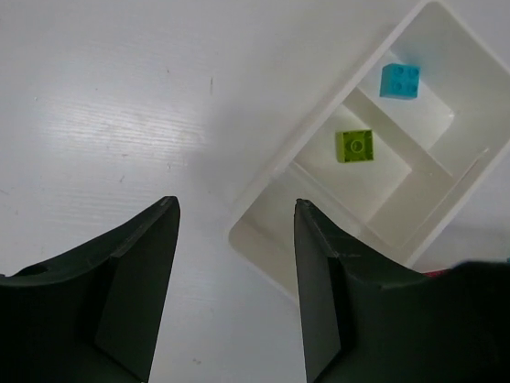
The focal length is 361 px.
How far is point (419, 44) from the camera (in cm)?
33.9
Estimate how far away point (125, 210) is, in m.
0.369
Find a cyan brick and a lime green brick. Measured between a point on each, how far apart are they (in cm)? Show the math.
Cyan brick: at (400, 81), depth ≈ 36.0 cm
Lime green brick: at (356, 146), depth ≈ 36.3 cm
Offset across the image ≈ 7.9 cm
Depth offset = 36.3 − 36.0 = 0.3 cm
Distance = √(offset across the image² + depth offset²) = √(7.9² + 0.3²) = 7.9 cm
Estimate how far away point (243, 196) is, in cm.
37.0
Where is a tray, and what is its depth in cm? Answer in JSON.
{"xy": [320, 116], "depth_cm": 28.6}
